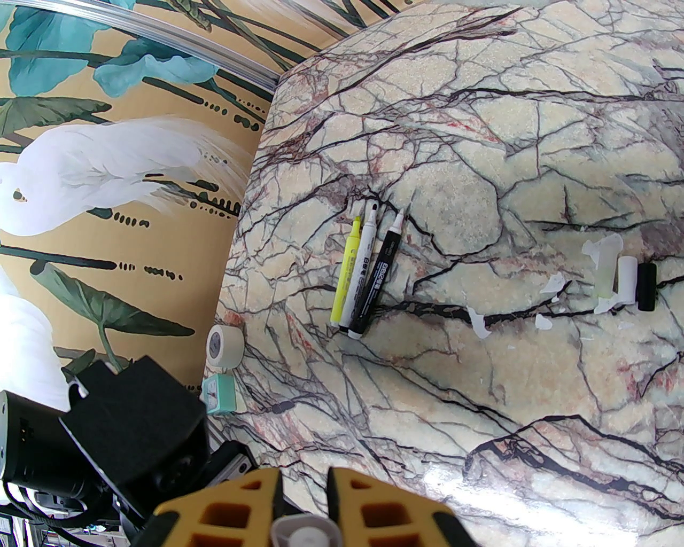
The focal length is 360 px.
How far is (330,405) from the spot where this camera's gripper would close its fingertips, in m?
0.298

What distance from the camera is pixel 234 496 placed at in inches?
2.70

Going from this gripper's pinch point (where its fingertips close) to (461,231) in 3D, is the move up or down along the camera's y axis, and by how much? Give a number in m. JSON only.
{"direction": "up", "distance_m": 0.089}

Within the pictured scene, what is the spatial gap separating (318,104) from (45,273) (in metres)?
0.565

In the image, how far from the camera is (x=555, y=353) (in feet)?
0.677

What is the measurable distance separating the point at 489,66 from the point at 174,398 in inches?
15.51

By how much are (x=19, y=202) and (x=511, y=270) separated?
73.4 centimetres

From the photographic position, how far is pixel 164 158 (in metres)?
0.639

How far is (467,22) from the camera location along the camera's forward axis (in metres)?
0.314

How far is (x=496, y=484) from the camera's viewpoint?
210 millimetres

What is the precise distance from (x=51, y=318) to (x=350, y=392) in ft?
1.812

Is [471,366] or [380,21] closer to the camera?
[471,366]

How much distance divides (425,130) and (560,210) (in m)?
0.178

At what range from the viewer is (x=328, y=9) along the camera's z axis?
0.480 metres

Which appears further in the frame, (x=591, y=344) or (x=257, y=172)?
(x=257, y=172)

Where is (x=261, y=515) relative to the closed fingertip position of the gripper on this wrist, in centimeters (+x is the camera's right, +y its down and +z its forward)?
(-1.2, 0.1, -2.8)

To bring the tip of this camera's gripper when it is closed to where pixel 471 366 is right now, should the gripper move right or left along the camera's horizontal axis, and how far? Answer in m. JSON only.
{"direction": "right", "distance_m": 0.129}

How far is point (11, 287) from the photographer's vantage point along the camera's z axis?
47.9 cm

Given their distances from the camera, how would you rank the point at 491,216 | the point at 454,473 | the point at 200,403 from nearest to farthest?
1. the point at 200,403
2. the point at 454,473
3. the point at 491,216

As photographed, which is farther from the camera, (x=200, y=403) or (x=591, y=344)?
(x=591, y=344)

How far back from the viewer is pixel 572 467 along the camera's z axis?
0.549ft

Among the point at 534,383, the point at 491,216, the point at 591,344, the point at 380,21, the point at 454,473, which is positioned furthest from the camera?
the point at 380,21

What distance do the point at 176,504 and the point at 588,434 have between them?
253 millimetres

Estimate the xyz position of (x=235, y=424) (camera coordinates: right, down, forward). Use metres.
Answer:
(-0.113, 0.230, 0.519)

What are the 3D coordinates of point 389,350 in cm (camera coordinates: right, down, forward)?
(7.7, 7.0, 33.1)

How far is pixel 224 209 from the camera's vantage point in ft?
2.381

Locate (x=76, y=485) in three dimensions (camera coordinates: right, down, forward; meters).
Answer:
(-0.128, 0.115, 0.138)
